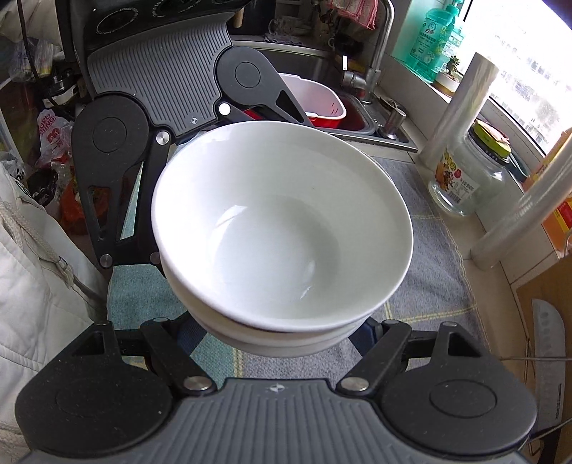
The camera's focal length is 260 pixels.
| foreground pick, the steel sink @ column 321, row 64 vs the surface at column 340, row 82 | The surface at column 340, row 82. |
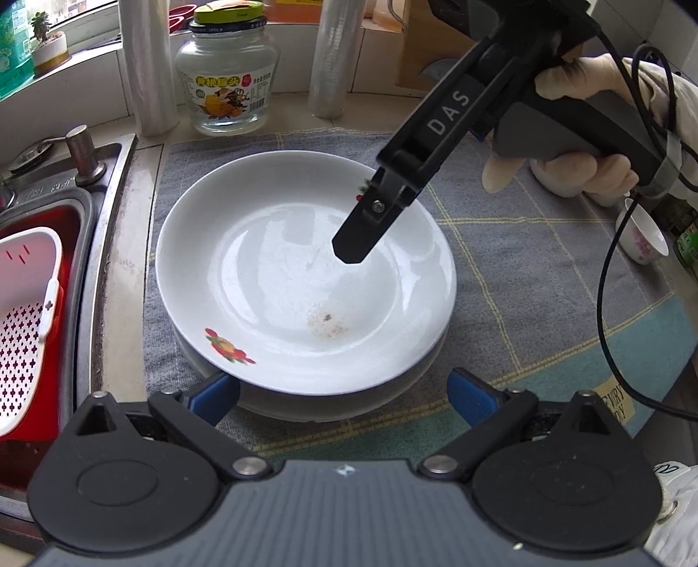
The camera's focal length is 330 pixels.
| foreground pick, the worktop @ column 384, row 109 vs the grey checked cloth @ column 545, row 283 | The grey checked cloth. |
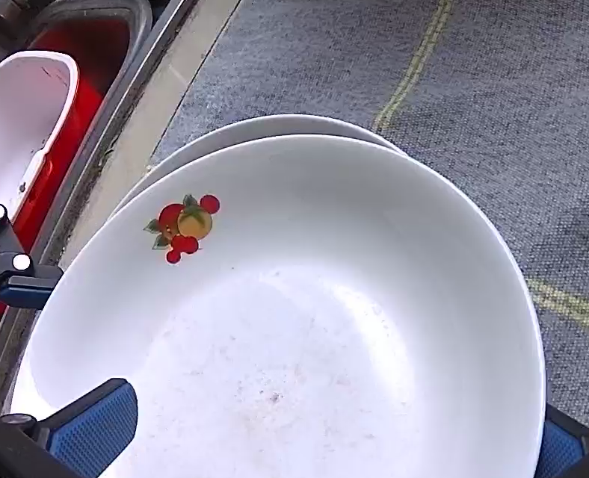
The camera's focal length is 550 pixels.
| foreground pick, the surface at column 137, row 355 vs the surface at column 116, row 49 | The surface at column 137, row 355. |
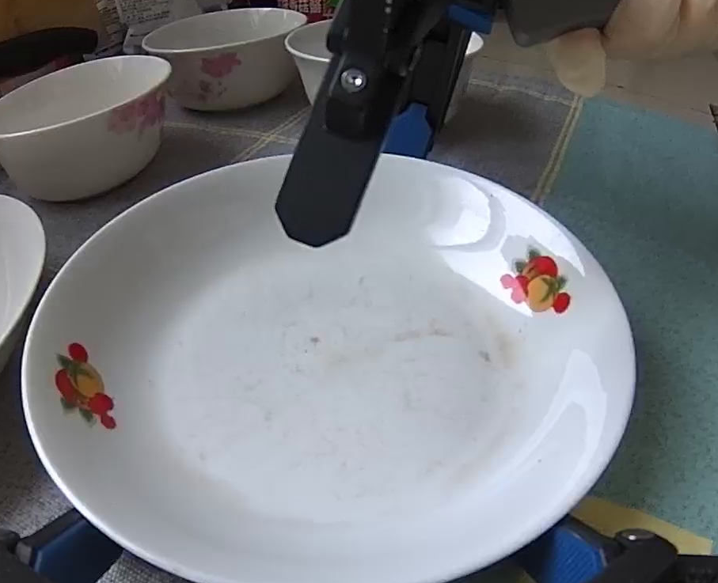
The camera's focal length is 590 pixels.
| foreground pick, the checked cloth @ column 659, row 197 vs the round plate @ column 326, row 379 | The round plate. |
